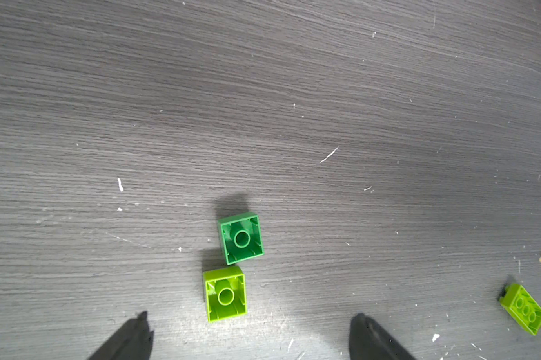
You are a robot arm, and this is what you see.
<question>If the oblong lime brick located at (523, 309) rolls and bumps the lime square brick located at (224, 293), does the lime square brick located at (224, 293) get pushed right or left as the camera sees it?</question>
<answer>left</answer>
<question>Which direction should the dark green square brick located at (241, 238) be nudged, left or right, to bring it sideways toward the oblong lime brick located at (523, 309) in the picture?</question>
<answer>right</answer>
